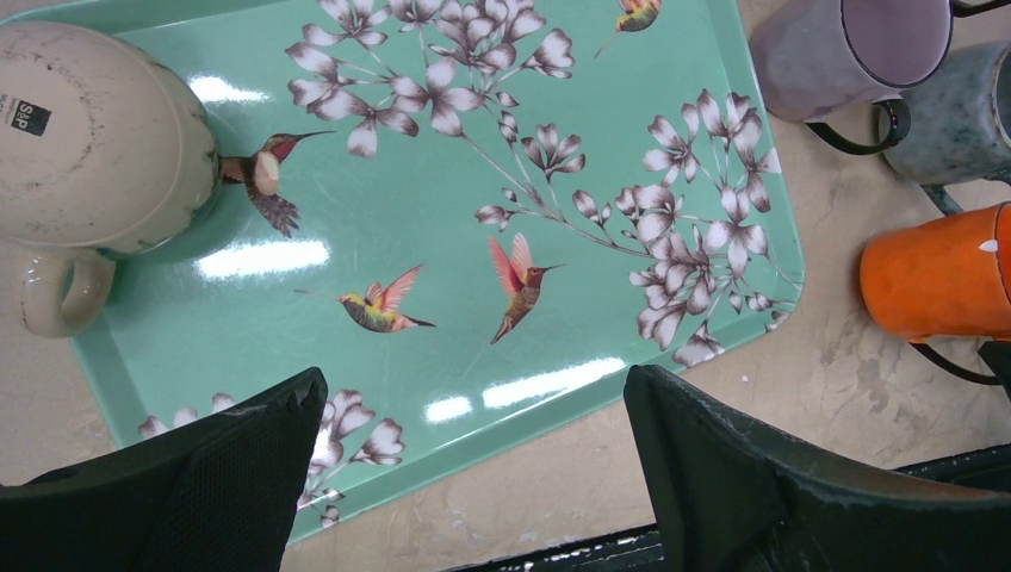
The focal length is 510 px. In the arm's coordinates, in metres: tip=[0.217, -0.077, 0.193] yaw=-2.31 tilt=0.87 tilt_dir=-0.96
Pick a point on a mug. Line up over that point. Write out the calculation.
Mug: at (106, 140)
Spot straight below the gripper: (426, 333)
Offset right in the picture ≈ -0.133 m
Offset up in the picture ≈ 0.083 m
Picture right, in the arm's axes = (cos(yaw), sin(yaw)) = (cos(-2.31), sin(-2.31)) = (-0.674, -0.739)
Picture up, in the arm's axes = (-sin(yaw), cos(yaw)) = (0.739, -0.674)
Move = offset right * picture right + offset up * picture up = -0.133 * (-0.674, -0.739) + 0.083 * (0.739, -0.674) = (0.151, 0.042) m
New position = tip + move = (0.217, -0.077) + (0.151, 0.042) = (0.368, -0.035) m
Length of the move = sqrt(0.151^2 + 0.042^2) = 0.157 m
Lined up before the move (within 0.02 m)? 0.157 >= 0.02, so no
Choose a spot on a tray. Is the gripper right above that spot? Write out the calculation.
Tray: at (514, 136)
Spot straight below the gripper: (426, 333)
Offset right in the picture ≈ 0.054 m
Offset up in the picture ≈ 0.126 m
Picture right, in the arm's axes = (cos(yaw), sin(yaw)) = (cos(-2.31), sin(-2.31)) = (-0.674, -0.739)
Picture up, in the arm's axes = (-sin(yaw), cos(yaw)) = (0.739, -0.674)
Move = offset right * picture right + offset up * picture up = 0.054 * (-0.674, -0.739) + 0.126 * (0.739, -0.674) = (0.057, -0.125) m
New position = tip + move = (0.217, -0.077) + (0.057, -0.125) = (0.274, -0.202) m
Length of the move = sqrt(0.057^2 + (-0.125)^2) = 0.137 m
Lined up (within 0.02 m)? 0.137 >= 0.02, so no
